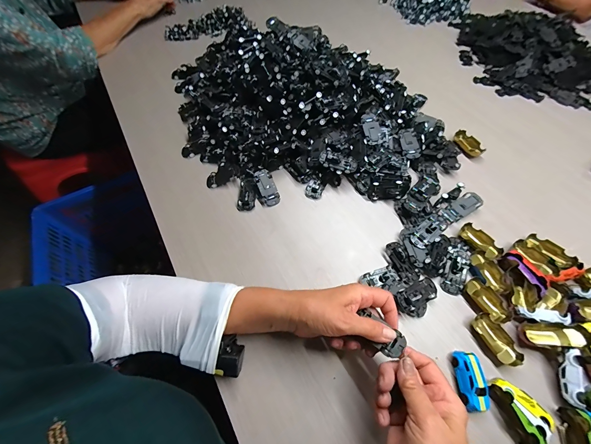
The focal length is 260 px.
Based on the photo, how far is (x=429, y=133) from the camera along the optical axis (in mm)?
496

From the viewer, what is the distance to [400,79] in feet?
1.965

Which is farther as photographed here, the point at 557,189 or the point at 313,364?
the point at 557,189

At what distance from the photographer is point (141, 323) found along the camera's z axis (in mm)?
310

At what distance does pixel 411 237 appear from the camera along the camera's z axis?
400 mm

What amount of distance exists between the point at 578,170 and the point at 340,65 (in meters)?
0.479

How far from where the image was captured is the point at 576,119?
54.6cm

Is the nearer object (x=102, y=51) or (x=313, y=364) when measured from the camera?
(x=313, y=364)

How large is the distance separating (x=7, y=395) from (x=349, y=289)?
0.281 m

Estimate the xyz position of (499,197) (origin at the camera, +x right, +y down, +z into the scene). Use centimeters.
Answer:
(35.6, -4.2, 45.4)

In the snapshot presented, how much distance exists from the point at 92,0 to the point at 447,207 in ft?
4.964

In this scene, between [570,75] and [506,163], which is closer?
[506,163]

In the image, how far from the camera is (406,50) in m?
0.680

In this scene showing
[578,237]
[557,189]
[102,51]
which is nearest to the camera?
[578,237]

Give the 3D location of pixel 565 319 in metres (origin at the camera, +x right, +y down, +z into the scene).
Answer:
(0.346, 0.124, 0.333)

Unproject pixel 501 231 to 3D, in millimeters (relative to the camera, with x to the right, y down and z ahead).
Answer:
(330, 15, 417)

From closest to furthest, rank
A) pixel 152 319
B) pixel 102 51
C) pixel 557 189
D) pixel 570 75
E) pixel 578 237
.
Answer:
pixel 152 319 < pixel 578 237 < pixel 557 189 < pixel 570 75 < pixel 102 51

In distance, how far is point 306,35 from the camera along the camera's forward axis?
560 mm

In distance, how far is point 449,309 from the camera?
36.3cm

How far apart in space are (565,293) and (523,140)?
314 mm

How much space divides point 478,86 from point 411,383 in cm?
66.0

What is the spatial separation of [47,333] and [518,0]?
1.325 metres

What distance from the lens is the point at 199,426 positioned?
0.754 ft
